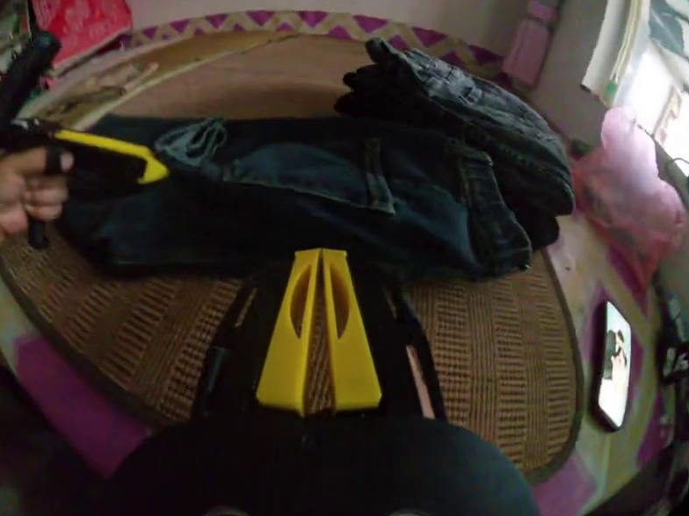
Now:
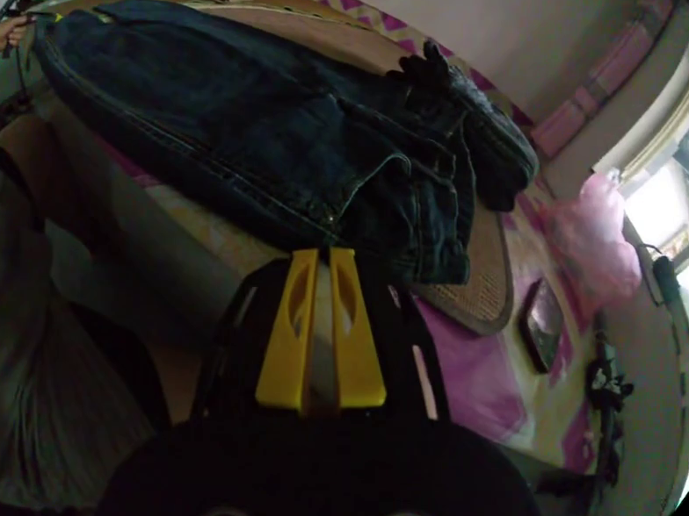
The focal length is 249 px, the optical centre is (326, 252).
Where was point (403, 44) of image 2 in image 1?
[335, 34]
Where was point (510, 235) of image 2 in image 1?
[558, 265]
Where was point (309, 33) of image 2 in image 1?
[224, 85]
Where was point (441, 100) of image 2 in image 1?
[419, 121]
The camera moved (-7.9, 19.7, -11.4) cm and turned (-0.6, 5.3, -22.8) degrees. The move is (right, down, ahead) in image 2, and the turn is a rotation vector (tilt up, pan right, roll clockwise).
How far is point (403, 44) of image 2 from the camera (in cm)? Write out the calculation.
Same point in image 1: (335, 34)
Lens distortion: too large to triangulate
Depth by eye: about 160.6 cm
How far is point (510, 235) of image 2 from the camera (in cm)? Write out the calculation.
Same point in image 1: (558, 265)
Lens distortion: too large to triangulate
Depth by eye: about 45.4 cm
